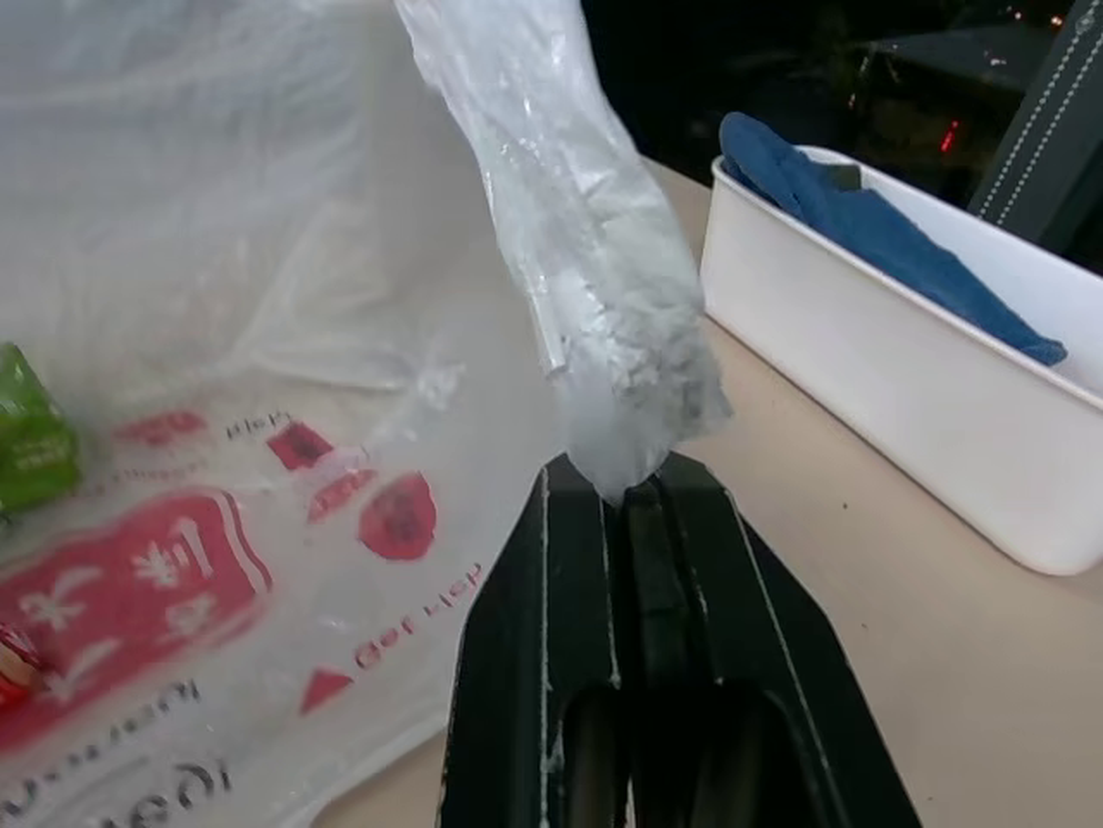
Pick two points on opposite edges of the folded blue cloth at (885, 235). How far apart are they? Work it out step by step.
True size ~ 19.8 cm
Opposite edges: (721, 133), (1063, 347)
Size in the image = sqrt((1063 - 721)**2 + (347 - 133)**2) = 403 px
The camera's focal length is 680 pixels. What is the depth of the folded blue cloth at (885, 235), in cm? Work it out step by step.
Depth = focal length * true size / size in the image = 680 * 19.8 / 403 = 33.4 cm
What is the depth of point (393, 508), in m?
0.269
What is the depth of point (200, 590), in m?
0.235
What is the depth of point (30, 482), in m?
0.251
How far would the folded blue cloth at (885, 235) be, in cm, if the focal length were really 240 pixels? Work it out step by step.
Depth = focal length * true size / size in the image = 240 * 19.8 / 403 = 11.8 cm
